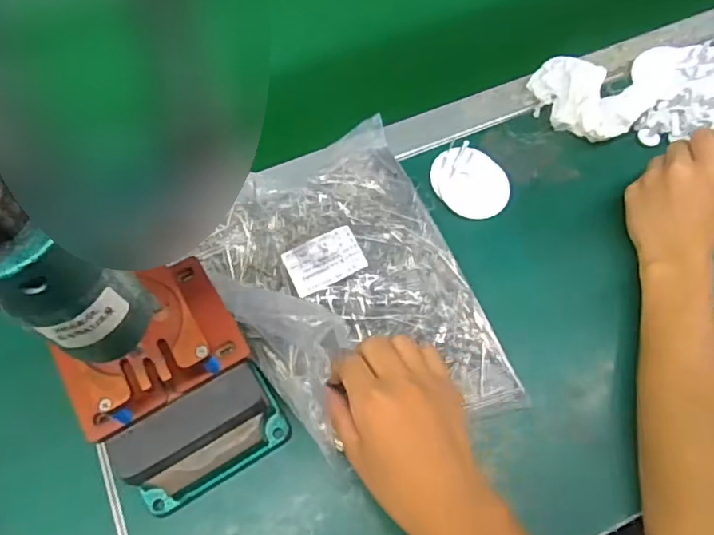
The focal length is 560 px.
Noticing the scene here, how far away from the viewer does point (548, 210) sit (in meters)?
0.502

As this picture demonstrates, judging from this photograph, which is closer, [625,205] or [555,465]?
[555,465]

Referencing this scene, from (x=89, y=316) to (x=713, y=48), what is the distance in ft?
2.011

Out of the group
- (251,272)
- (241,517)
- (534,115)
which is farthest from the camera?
(534,115)

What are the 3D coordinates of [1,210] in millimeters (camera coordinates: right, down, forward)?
(-114, -18, 180)

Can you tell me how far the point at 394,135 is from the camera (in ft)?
1.766

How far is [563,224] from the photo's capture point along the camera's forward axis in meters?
0.495

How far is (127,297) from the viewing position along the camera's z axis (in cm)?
24.7

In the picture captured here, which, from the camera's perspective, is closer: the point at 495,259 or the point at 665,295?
the point at 665,295

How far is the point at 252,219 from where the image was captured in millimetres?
474

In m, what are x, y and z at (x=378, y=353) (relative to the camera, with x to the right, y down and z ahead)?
(0.015, 0.060, 0.390)

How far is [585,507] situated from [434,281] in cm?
19.5

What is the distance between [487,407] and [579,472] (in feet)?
0.260

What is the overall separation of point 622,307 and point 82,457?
0.447 metres

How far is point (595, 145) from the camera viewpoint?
0.537 m

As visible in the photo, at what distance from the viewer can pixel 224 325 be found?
38.5 centimetres

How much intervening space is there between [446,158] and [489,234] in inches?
3.10

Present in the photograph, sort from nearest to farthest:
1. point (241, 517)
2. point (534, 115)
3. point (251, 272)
1. point (241, 517)
2. point (251, 272)
3. point (534, 115)

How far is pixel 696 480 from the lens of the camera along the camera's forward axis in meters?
0.361

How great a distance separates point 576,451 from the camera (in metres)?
0.419

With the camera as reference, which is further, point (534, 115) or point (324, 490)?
point (534, 115)

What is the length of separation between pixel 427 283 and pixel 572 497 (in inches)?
7.36

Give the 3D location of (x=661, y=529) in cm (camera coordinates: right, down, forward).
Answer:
(20.2, 17.4, 37.3)
